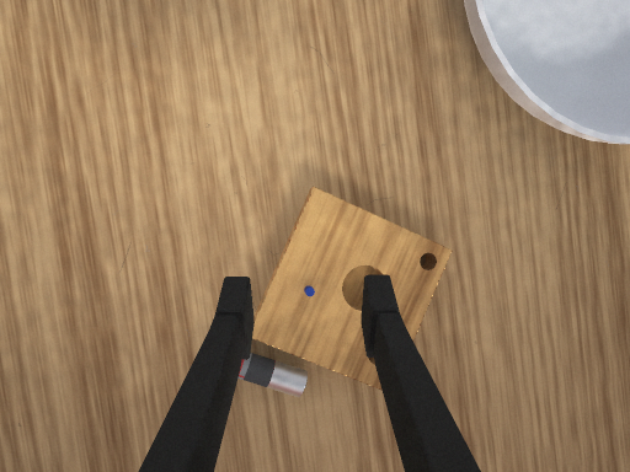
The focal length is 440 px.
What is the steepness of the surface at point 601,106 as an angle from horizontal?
37°
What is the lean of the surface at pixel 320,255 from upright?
90°
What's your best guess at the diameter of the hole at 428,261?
1 cm
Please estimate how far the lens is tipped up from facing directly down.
8°
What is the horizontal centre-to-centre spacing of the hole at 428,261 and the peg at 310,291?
7 cm
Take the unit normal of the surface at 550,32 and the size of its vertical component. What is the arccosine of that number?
0°
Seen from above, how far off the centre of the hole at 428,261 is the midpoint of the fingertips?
7 cm
